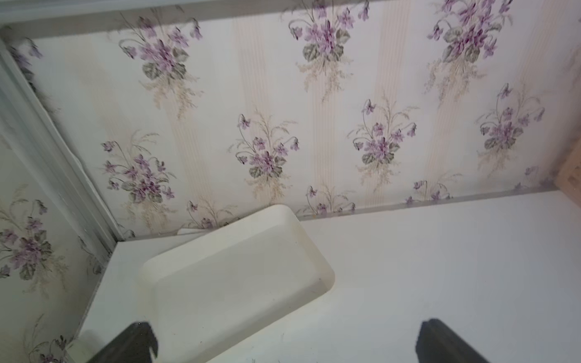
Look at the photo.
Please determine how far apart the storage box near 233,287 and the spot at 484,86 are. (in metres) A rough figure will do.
0.50 m

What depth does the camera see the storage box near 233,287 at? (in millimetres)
438 mm

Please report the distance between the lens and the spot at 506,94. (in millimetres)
468 mm

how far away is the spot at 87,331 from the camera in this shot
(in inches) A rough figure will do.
16 in

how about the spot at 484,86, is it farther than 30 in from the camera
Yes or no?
no

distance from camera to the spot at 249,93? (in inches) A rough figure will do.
17 in

